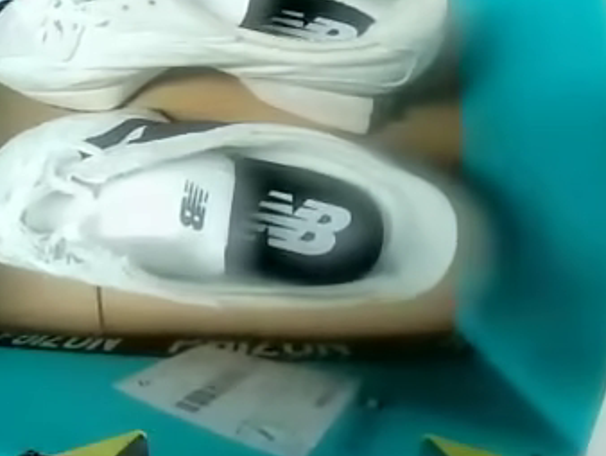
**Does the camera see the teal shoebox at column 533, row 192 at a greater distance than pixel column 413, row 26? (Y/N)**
Y

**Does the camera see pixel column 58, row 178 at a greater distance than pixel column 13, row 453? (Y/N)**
Y

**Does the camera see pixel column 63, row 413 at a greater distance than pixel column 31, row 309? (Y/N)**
N

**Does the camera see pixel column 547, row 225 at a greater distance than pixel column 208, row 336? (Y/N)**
N

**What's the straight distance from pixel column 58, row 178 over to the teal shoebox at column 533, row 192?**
22.2 cm

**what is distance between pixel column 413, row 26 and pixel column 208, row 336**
21.6 cm

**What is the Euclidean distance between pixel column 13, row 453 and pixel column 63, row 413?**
3.5 cm

